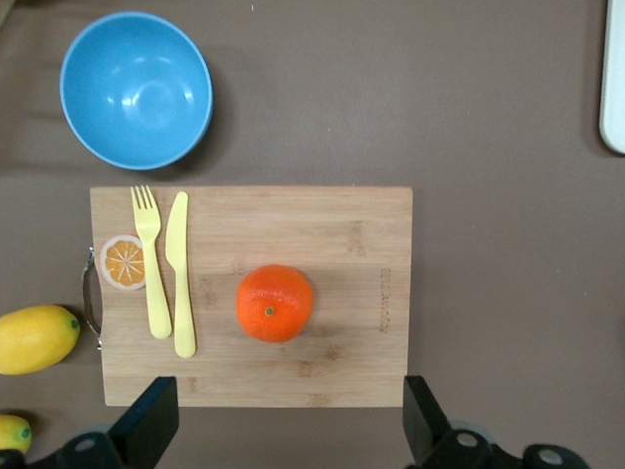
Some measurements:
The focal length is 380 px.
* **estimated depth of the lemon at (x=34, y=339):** 14 in
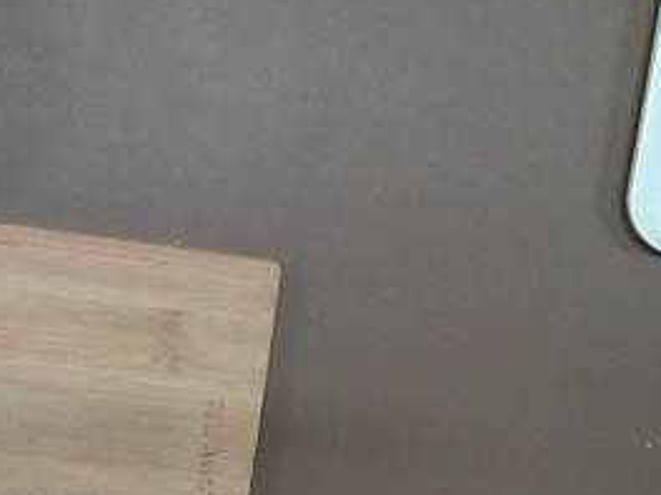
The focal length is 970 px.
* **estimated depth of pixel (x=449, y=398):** 23 in
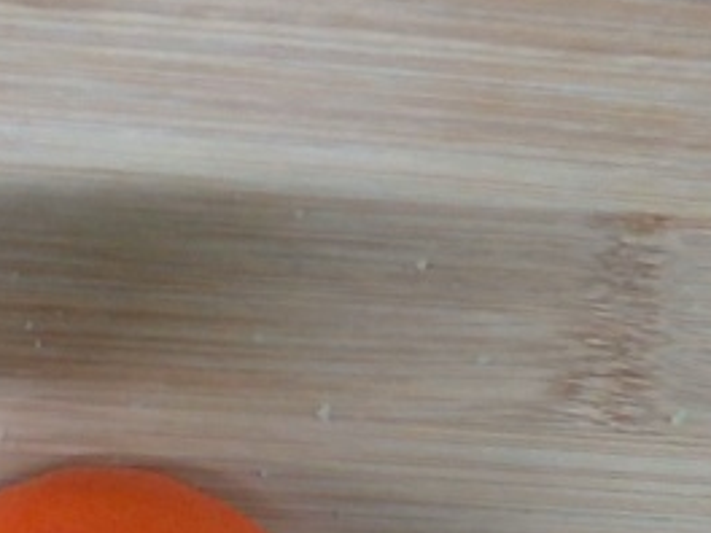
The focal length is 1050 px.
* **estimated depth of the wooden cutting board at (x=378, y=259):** 7 in
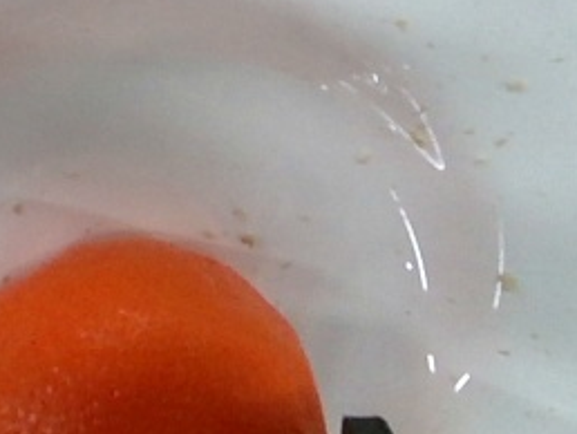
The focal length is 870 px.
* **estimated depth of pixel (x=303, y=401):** 6 in
